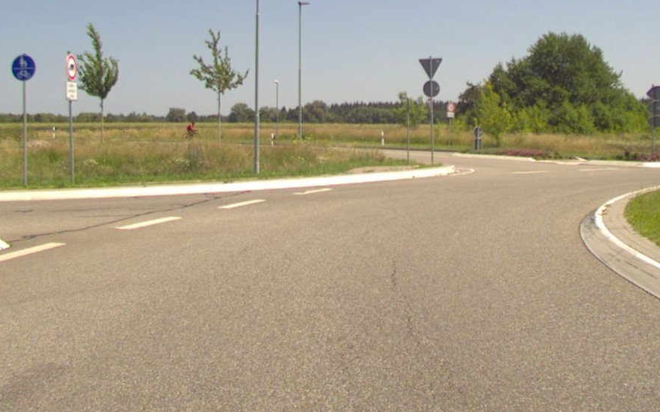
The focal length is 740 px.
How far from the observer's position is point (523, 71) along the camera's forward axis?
74812 mm

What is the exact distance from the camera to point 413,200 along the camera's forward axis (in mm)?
14390

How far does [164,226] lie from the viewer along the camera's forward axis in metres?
11.1

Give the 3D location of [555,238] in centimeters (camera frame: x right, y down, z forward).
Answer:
(279, 37, 938)

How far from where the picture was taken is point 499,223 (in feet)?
35.5

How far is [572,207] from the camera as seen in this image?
12928mm

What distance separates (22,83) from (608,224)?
43.4ft

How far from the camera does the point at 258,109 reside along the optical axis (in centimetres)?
2222

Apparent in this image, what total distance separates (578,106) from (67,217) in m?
65.7

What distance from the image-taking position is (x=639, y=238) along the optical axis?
8258mm

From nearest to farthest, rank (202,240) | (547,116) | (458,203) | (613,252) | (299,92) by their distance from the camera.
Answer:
1. (613,252)
2. (202,240)
3. (458,203)
4. (299,92)
5. (547,116)

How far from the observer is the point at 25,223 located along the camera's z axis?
11.7 m

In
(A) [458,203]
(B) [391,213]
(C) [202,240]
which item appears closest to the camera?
(C) [202,240]

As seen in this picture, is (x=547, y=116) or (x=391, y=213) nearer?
(x=391, y=213)

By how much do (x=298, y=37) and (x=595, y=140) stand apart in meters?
28.1

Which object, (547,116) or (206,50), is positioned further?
(547,116)

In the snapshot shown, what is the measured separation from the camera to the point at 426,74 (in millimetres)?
26200

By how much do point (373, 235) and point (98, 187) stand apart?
916cm

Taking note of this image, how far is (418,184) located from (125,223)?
8.87 meters

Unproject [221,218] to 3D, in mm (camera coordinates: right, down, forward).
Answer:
(-1738, 183, 11988)

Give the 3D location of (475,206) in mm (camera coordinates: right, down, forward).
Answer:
(2578, -13, 13345)

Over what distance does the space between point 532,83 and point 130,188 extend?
61.9 meters

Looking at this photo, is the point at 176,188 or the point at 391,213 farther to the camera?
the point at 176,188
